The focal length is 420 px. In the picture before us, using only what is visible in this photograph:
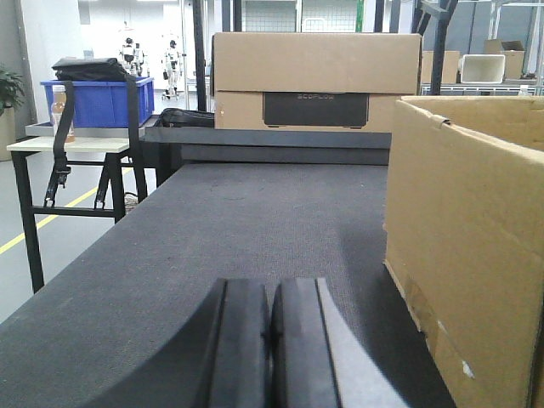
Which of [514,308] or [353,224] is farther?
[353,224]

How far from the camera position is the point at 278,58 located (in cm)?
97.9

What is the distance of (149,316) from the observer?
0.412m

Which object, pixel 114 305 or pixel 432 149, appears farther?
pixel 114 305

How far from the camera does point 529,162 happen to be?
199 millimetres

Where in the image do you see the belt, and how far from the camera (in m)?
(255, 204), 0.737 m

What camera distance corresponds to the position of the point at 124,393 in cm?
6.5

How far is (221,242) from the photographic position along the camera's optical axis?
0.582 metres

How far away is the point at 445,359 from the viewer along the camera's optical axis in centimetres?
31.9

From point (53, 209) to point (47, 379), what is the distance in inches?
48.66

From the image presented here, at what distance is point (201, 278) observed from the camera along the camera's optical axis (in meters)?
0.484

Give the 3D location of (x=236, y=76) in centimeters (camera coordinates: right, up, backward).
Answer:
(-5.9, 26.0, -99.1)

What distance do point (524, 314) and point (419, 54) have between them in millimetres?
894

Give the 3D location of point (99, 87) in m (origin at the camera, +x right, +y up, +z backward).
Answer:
(-0.580, 0.357, -1.507)

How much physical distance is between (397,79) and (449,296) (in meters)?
0.778

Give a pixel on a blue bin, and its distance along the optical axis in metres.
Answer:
[98,102], 1.520 metres

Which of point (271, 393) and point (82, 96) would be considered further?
point (82, 96)

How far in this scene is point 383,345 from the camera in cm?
36.9

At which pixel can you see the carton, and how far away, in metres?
[467,237], 0.271 metres

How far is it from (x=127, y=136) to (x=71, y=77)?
28.4 cm
